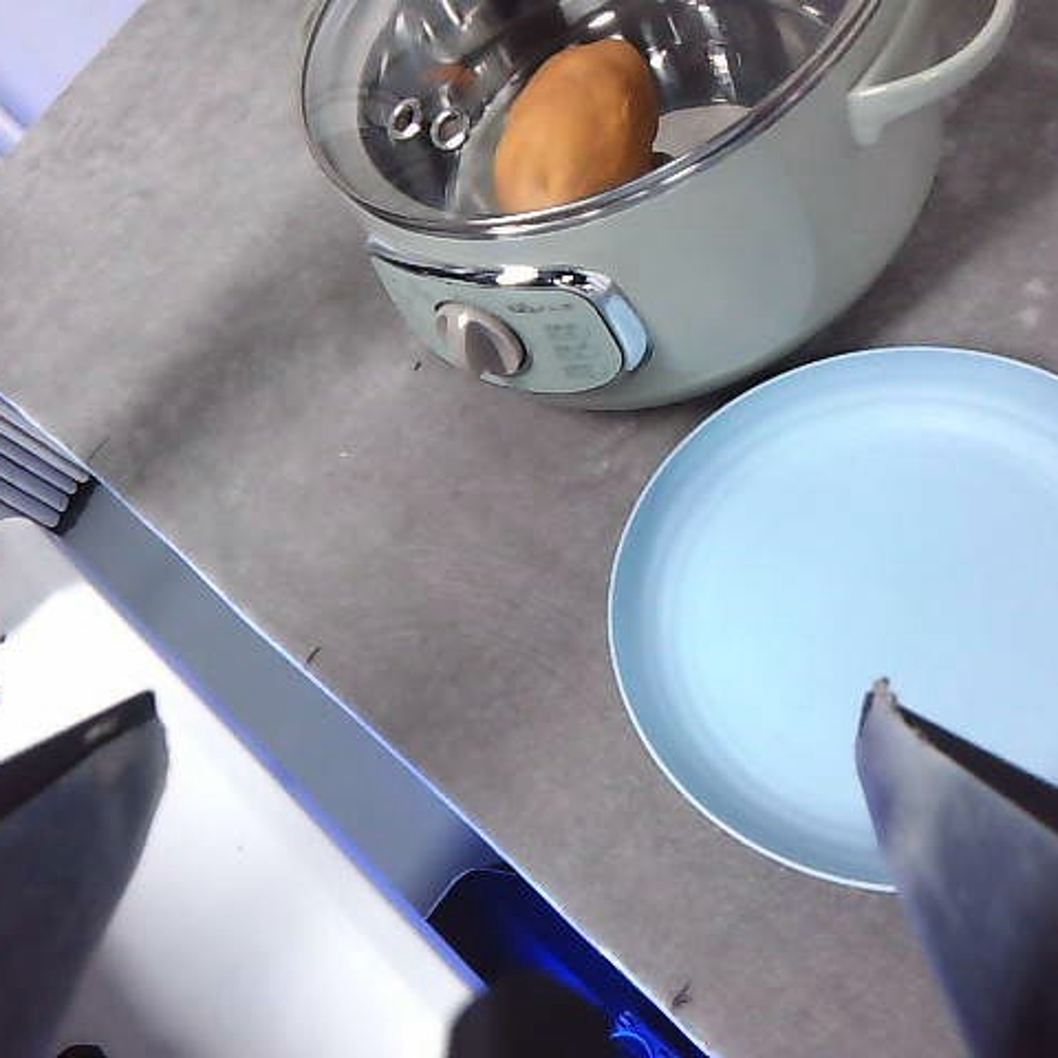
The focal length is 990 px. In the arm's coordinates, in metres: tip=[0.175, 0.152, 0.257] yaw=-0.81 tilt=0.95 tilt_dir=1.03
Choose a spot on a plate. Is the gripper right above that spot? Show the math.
Plate: at (907, 607)
Going straight down, the gripper lands at: (763, 959)
Offset right in the picture ≈ 0.067 m
Offset up in the picture ≈ 0.116 m
Picture right, in the arm's axes = (cos(yaw), sin(yaw)) = (cos(-0.81), sin(-0.81)) = (0.689, -0.724)
Picture up, in the arm's axes = (-sin(yaw), cos(yaw)) = (0.724, 0.689)
Move = offset right × picture right + offset up × picture up = 0.067 × (0.689, -0.724) + 0.116 × (0.724, 0.689) = (0.130, 0.031) m
Goal = tip + move = (0.175, 0.152) + (0.130, 0.031) = (0.305, 0.183) m
Length of the move = √(0.130² + 0.031²) = 0.134 m
Lined up (within 0.02 m)? 0.134 ≥ 0.02, so no
